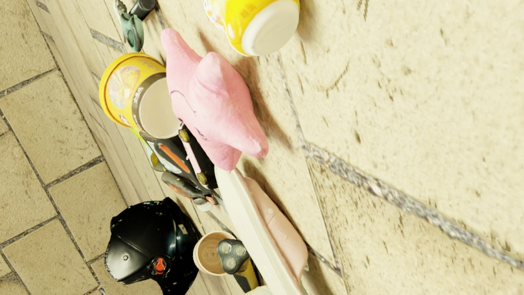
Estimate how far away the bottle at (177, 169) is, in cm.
103.4
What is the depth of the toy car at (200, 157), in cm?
85.8
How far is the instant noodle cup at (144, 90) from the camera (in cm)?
89.7
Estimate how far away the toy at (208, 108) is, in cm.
67.5
